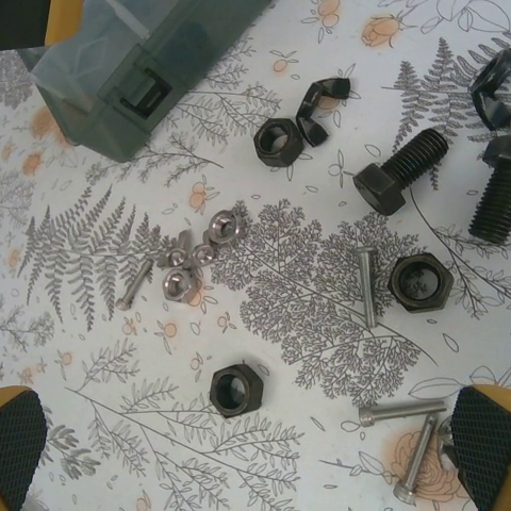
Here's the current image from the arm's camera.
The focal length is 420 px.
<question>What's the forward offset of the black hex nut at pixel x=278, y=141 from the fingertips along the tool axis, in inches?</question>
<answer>6.7 in in the pointing direction.</answer>
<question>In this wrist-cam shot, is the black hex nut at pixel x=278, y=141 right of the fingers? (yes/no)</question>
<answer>yes</answer>
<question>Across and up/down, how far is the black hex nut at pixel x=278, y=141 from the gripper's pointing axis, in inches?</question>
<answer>Move 0.7 in right and 1.0 in up.</answer>
